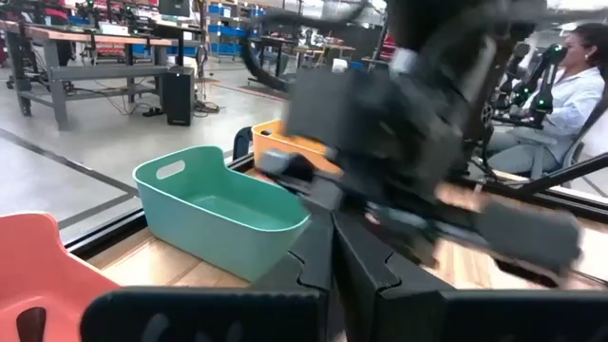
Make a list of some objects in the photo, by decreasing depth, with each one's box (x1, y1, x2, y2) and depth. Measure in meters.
black computer tower: [161, 66, 195, 126], 3.391 m
wooden workbench: [0, 20, 173, 46], 2.524 m
wooden workbench: [87, 185, 608, 289], 0.321 m
green plastic bin: [133, 146, 309, 281], 0.272 m
pink plastic bin: [0, 214, 119, 342], 0.250 m

